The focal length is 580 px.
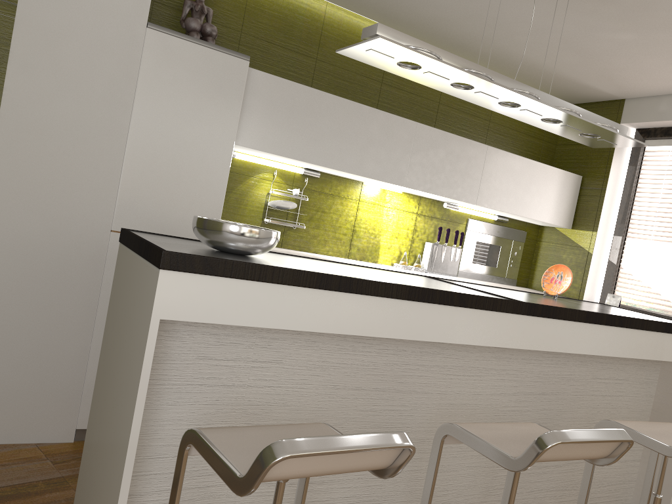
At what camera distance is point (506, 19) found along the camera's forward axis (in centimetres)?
340

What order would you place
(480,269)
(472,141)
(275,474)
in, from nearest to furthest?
(275,474) → (472,141) → (480,269)

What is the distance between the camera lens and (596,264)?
4.55 meters

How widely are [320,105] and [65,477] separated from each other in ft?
7.64

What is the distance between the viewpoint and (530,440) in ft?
6.06

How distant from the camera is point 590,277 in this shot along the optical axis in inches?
179

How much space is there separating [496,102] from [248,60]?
1.30 metres

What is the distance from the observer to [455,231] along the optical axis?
452 cm

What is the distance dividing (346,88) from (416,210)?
3.39ft

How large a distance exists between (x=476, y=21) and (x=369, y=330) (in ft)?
7.74

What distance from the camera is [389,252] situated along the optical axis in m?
4.24

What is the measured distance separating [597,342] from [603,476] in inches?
39.0

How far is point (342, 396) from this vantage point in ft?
7.36

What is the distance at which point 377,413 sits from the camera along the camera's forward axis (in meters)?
2.34

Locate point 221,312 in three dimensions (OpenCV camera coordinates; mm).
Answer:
(-342, 181, 1738)

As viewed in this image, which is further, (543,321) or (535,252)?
(535,252)

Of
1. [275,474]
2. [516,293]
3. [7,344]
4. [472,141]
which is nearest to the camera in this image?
[275,474]

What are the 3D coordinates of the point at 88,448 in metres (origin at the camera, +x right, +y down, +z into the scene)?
(-0.91, 0.72, 2.13)

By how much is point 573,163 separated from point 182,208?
331cm

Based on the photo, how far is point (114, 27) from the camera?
272cm

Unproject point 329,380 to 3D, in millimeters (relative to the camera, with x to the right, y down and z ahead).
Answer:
(-26, 488, 2204)

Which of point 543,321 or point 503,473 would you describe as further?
point 503,473

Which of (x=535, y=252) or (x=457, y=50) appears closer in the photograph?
(x=457, y=50)
